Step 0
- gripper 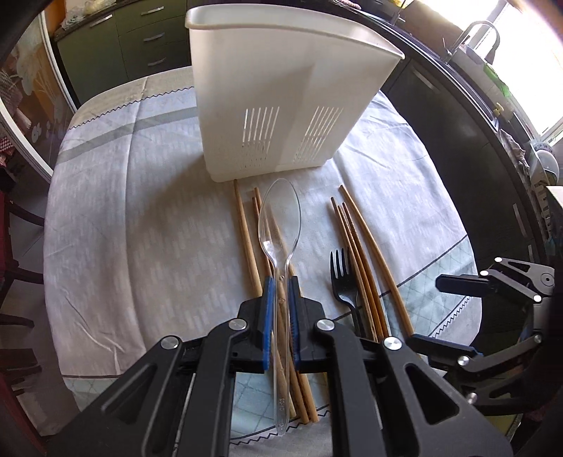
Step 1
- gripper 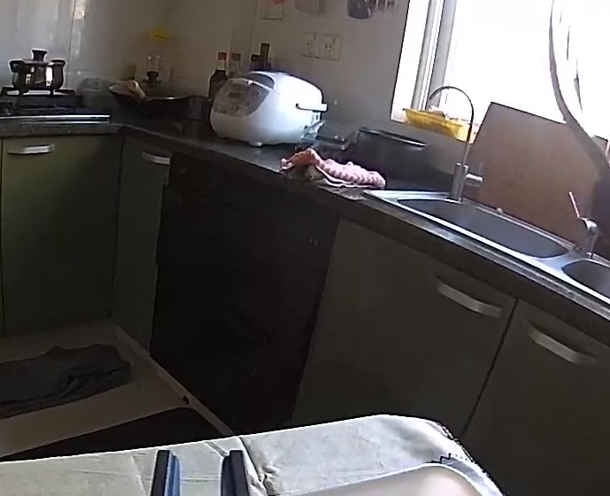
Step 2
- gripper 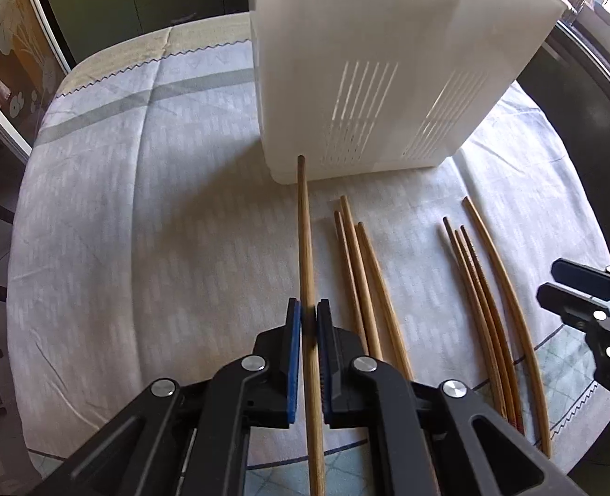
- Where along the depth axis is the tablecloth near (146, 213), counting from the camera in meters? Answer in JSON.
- {"estimate_m": 0.167}
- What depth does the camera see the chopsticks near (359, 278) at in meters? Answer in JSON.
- {"estimate_m": 0.161}
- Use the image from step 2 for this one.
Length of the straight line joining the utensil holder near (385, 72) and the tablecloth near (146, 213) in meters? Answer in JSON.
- {"estimate_m": 0.160}
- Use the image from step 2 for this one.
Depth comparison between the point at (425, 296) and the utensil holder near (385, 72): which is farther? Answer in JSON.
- {"estimate": "point at (425, 296)"}
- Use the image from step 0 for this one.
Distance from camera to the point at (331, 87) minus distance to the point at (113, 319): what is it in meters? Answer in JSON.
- {"estimate_m": -0.024}
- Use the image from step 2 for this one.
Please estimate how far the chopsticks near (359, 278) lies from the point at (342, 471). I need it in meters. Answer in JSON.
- {"estimate_m": 0.117}
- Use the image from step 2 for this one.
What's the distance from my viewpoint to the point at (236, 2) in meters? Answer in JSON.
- {"estimate_m": 1.128}
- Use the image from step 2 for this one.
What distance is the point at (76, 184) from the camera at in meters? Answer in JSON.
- {"estimate_m": 0.168}
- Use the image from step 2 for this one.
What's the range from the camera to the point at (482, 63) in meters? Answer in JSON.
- {"estimate_m": 0.092}
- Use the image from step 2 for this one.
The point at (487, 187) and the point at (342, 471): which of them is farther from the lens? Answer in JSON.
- {"estimate": "point at (487, 187)"}
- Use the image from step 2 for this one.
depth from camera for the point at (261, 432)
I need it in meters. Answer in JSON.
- {"estimate_m": 0.132}
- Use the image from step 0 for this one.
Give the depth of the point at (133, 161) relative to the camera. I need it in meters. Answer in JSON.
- {"estimate_m": 0.197}
